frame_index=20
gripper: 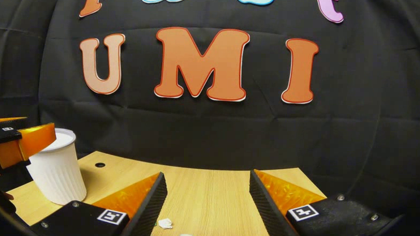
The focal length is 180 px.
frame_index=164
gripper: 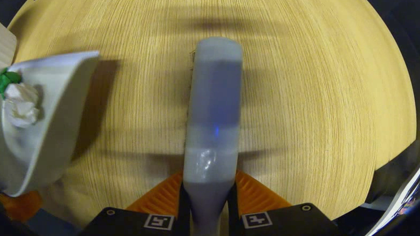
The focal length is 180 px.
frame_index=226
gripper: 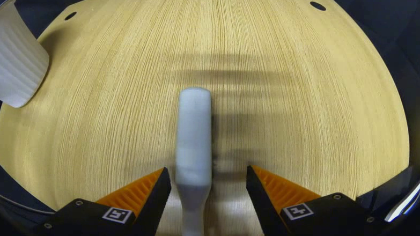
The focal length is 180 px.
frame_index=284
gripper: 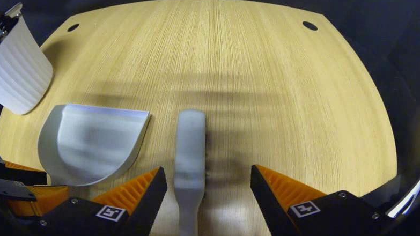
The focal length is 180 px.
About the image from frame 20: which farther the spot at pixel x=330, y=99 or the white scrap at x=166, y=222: the spot at pixel x=330, y=99
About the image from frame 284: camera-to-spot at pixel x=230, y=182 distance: 22 cm
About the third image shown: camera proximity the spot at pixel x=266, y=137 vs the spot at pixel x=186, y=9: the spot at pixel x=266, y=137
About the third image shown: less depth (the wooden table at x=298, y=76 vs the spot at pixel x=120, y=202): the spot at pixel x=120, y=202
